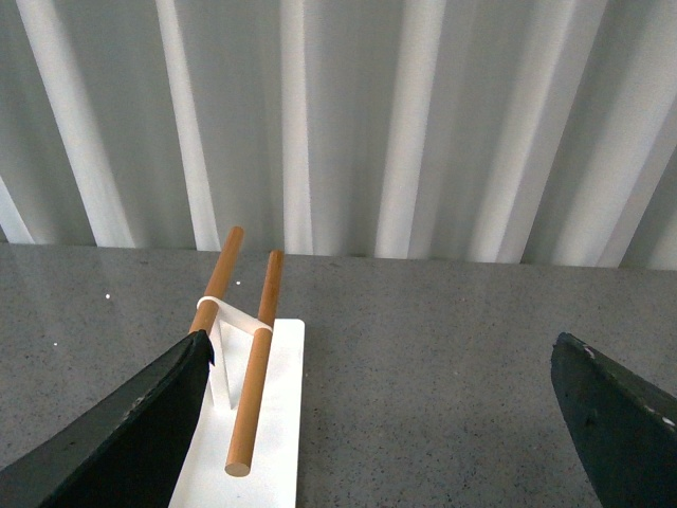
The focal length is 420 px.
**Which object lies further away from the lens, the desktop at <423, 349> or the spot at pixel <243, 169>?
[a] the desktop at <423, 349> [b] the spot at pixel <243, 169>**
b

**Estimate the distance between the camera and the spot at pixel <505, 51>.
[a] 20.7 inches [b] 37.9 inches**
a

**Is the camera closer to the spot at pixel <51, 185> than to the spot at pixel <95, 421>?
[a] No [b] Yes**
a

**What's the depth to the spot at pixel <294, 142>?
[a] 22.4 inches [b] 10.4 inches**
a

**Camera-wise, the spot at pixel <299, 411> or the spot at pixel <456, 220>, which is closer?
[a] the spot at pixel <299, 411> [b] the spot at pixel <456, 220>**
a

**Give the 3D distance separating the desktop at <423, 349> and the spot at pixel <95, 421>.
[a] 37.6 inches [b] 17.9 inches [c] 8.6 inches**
b

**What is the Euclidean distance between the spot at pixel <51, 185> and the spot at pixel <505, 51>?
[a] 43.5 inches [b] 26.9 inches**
b

